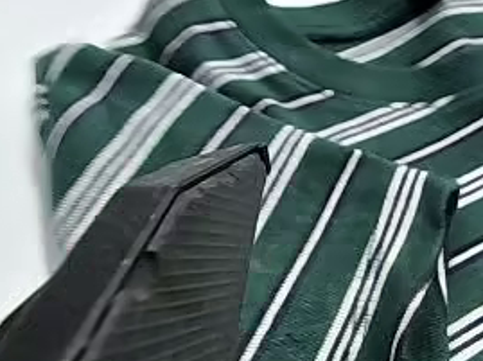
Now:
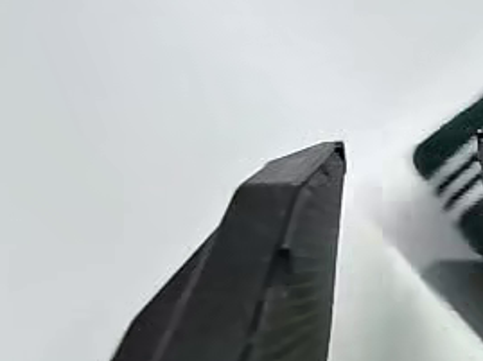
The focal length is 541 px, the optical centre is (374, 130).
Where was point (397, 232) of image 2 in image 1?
hidden
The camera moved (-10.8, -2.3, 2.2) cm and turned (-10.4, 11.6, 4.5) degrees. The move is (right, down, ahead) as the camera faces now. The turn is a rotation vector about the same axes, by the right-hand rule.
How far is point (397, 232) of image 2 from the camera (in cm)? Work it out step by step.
Match in image 1: hidden, so can't triangulate
Depth ≈ 13.0 cm
